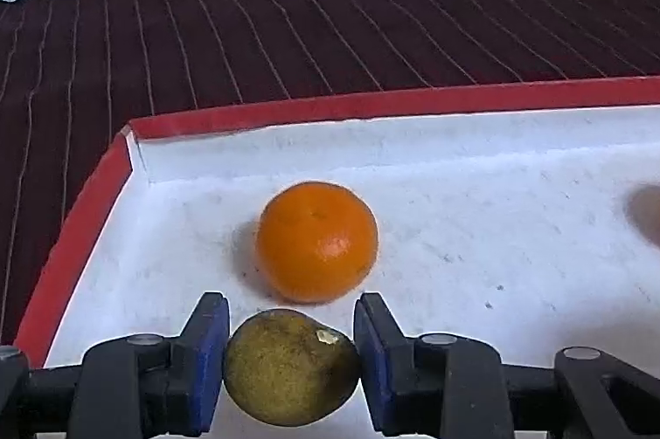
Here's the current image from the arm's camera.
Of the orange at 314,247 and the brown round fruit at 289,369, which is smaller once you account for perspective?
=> brown round fruit
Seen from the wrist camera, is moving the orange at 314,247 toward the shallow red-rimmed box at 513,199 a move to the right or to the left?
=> right
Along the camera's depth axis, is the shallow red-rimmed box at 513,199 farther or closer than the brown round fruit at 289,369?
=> farther
